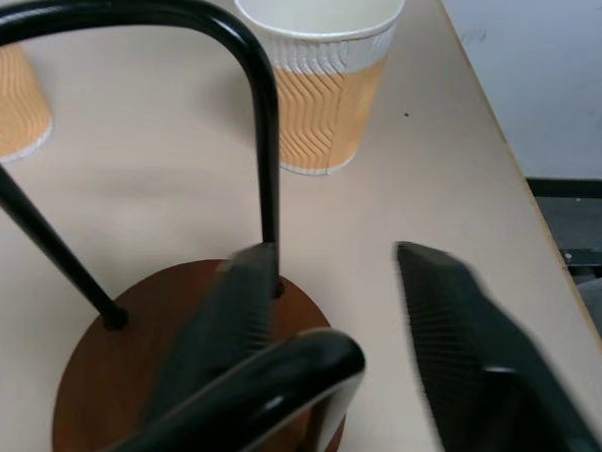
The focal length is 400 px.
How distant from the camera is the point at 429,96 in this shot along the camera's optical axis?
275mm

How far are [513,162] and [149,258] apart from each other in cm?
21.2

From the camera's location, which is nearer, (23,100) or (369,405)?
(369,405)

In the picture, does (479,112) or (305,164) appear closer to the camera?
(305,164)

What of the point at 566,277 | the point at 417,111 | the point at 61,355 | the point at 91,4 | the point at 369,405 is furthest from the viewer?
the point at 417,111

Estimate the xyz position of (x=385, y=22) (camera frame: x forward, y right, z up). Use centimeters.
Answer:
(17.1, 3.6, 8.7)

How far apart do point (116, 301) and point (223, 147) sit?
107 millimetres

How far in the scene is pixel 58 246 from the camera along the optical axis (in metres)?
0.109

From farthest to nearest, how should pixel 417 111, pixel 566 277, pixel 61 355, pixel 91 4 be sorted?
pixel 417 111 > pixel 566 277 > pixel 61 355 > pixel 91 4

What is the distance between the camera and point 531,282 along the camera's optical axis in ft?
0.642

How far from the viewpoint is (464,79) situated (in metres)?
0.287

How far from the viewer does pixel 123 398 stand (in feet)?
0.473

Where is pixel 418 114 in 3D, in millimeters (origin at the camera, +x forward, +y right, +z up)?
(263, 77, 73)

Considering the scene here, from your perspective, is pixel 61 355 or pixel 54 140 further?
pixel 54 140

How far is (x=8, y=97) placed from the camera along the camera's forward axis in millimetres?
200

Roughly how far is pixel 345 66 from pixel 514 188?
12.6 centimetres

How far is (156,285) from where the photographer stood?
0.169 meters

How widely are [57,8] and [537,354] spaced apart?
0.335 feet

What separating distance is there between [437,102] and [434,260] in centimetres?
21.7

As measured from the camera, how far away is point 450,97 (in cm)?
27.6

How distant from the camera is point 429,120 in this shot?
0.855 ft

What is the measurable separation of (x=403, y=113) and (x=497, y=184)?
0.074m

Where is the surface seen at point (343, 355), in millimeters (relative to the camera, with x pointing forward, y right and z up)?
(64, 7, -21)
